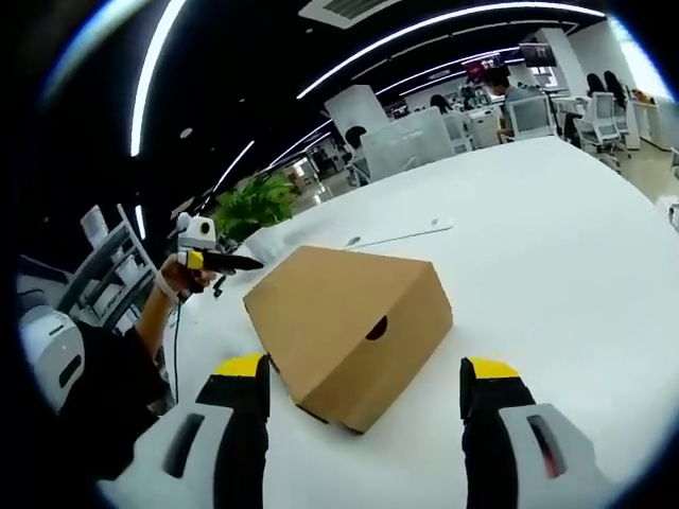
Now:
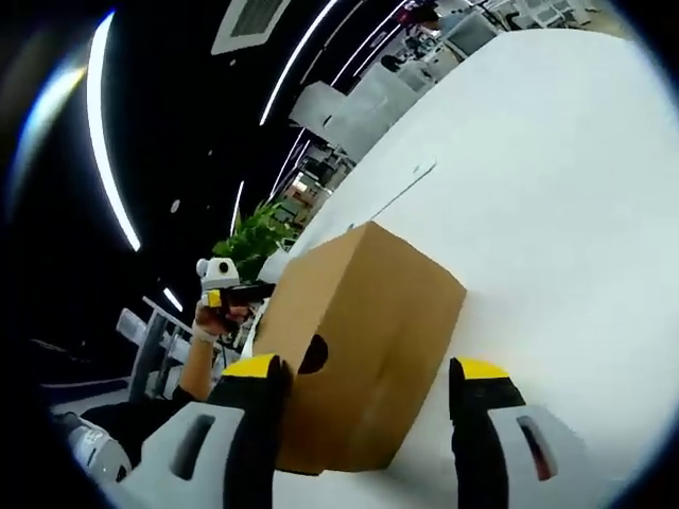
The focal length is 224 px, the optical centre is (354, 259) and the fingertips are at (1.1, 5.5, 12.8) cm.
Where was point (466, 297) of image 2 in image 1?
[452, 328]
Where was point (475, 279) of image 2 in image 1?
[468, 316]
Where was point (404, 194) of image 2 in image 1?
[418, 237]
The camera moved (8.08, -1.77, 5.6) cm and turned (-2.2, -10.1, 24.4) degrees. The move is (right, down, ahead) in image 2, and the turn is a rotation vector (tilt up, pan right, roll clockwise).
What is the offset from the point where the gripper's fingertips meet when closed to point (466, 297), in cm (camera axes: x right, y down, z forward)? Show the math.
Match in image 1: (452, 328)
Lens distortion: too large to triangulate
Depth: about 14.5 cm
Right of the camera: about 8.0 cm
Down from the camera: about 2.8 cm
Offset = (right, down, depth) - fingertips = (8.0, 2.8, 14.5) - (1.1, 5.5, 12.8) = (6.9, -2.7, 1.7) cm
If I closed now, would that point be between the fingertips? no
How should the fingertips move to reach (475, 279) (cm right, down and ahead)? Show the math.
Match in image 1: (468, 316)
Lens distortion: too large to triangulate
Depth: about 14.5 cm
Right of the camera: about 8.8 cm
Down from the camera: about 1.5 cm
Offset = (right, down, depth) - fingertips = (8.8, 1.5, 14.5) - (1.1, 5.5, 12.8) = (7.7, -4.0, 1.7) cm
If I closed now, would that point be between the fingertips? no
